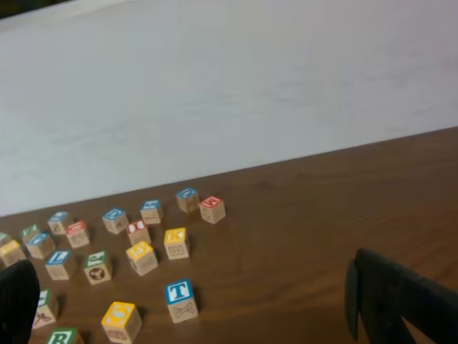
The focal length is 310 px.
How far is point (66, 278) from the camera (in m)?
0.452
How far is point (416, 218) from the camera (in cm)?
40.8
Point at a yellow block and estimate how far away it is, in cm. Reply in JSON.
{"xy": [120, 310], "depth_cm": 34.2}
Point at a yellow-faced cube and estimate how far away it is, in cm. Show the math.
Position in the image: (139, 253)
Opposite edges: (135, 244), (149, 272)
Apparent size = sqrt((149 - 135)^2 + (272 - 244)^2) = 31 px
True size: about 4.2 cm
Depth = focal length * true size / apparent size = 310 * 4.2 / 31 = 42.0 cm
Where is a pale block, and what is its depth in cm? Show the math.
Position in the image: (212, 206)
Opposite edges: (202, 216), (224, 202)
Apparent size = sqrt((224 - 202)^2 + (216 - 202)^2) = 26 px
True size: about 4.2 cm
Depth = focal length * true size / apparent size = 310 * 4.2 / 26 = 50.1 cm
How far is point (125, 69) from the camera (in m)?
0.562
